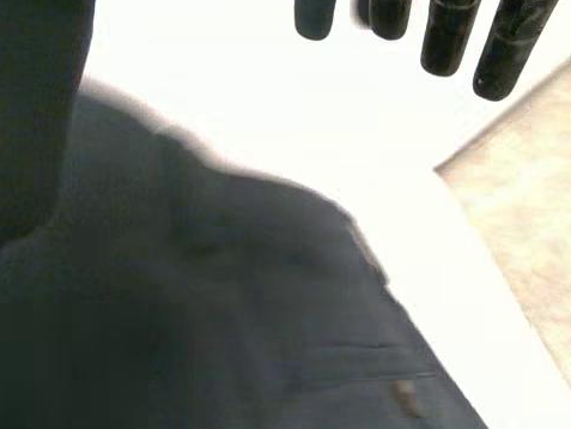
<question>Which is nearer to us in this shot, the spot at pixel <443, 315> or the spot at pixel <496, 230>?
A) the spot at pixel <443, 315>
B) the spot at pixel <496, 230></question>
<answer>A</answer>
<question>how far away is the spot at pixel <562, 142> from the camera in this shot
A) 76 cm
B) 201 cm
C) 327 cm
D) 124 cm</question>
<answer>A</answer>
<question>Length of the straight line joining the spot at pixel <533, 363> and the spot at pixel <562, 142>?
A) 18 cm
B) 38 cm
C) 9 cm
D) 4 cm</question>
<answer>B</answer>
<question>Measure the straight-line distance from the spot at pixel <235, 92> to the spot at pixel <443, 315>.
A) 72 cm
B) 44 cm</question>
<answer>B</answer>
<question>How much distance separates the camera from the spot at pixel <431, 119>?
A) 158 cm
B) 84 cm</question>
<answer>B</answer>
